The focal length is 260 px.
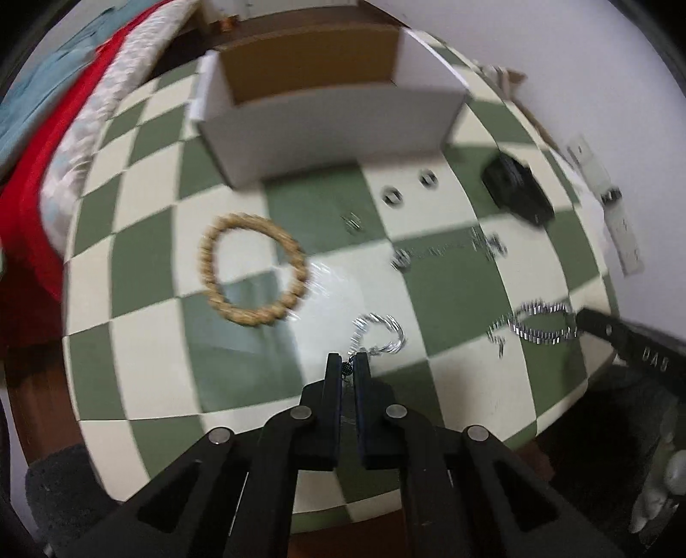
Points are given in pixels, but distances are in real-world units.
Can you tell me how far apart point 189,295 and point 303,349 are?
8.7 centimetres

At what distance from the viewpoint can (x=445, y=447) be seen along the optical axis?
6.7 centimetres

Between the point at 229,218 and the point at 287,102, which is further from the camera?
the point at 229,218

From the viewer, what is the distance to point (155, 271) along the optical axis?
16.0cm

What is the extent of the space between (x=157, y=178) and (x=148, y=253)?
76 millimetres

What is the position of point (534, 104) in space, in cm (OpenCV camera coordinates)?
(65.3, -64.2, 55.1)

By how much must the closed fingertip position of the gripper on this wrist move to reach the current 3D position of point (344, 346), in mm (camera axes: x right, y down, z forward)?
(0, -2, 25)

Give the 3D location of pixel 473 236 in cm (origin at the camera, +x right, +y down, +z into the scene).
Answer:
(9.6, -4.1, 17.7)

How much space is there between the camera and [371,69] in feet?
0.65

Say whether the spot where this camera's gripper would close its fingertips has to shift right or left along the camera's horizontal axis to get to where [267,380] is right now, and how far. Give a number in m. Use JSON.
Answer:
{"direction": "left", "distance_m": 0.046}

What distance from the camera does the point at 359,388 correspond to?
3.72 inches

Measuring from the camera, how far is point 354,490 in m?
0.13

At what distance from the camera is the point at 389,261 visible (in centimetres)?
16.9

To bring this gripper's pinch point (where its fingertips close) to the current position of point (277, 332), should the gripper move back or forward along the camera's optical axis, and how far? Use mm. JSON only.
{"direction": "forward", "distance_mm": 24}

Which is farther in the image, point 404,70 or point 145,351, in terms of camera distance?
point 404,70

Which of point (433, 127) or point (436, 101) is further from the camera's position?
point (433, 127)

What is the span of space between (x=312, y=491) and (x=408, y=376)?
98 mm

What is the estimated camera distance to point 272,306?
15.4cm

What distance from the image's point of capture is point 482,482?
0.05m

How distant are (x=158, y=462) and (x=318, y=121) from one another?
0.26 metres

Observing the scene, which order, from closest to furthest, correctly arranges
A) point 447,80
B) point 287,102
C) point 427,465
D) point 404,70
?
point 427,465 → point 287,102 → point 447,80 → point 404,70

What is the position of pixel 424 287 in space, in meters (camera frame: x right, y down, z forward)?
(0.051, -0.003, 0.166)

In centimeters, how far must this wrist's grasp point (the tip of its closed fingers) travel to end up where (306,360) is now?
3.2

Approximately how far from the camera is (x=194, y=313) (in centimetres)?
15.5

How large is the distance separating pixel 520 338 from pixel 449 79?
0.658 feet

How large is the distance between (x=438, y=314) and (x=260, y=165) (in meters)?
0.16

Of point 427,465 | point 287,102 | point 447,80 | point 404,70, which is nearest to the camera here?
point 427,465
